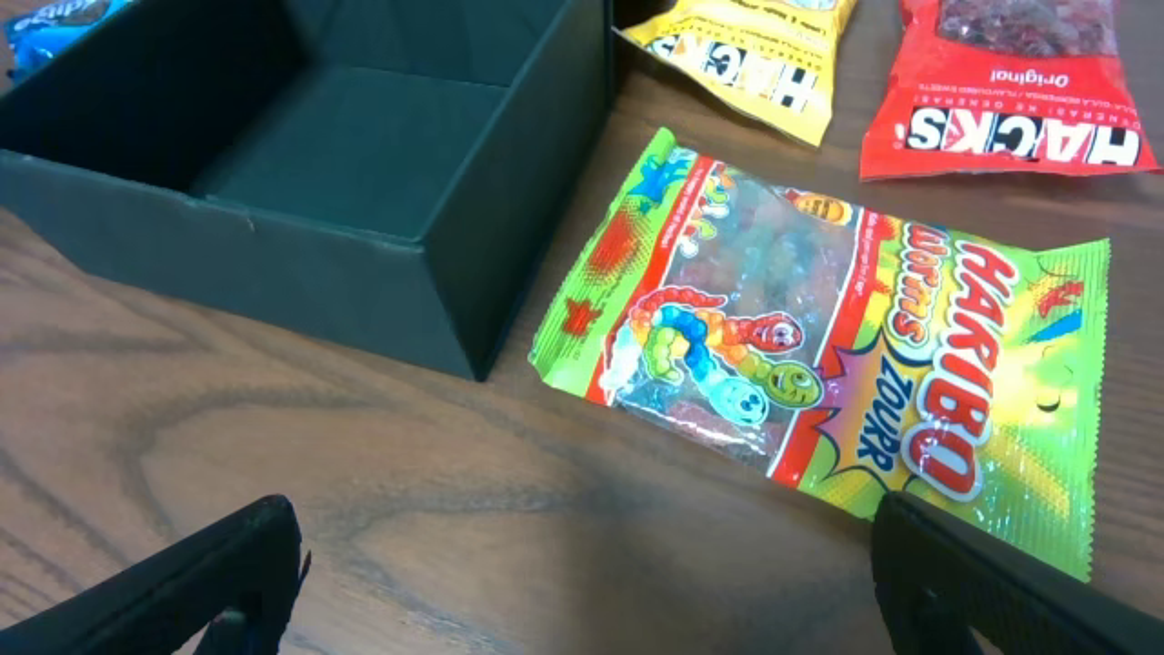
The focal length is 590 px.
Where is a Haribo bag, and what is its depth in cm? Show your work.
Location: (862, 346)
Opposite edges: (574, 263), (1098, 411)
Size in the image = sqrt((1098 - 574)**2 + (411 - 263)**2) = 544 px
Actual size ~ 18.6 cm
Distance from the camera = focal length * actual size / size in the image = 590 * 18.6 / 544 = 20.2 cm
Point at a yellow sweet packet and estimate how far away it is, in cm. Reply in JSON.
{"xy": [753, 46], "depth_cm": 29.9}
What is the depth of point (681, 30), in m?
0.310
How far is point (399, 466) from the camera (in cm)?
21.1
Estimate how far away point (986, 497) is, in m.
0.181
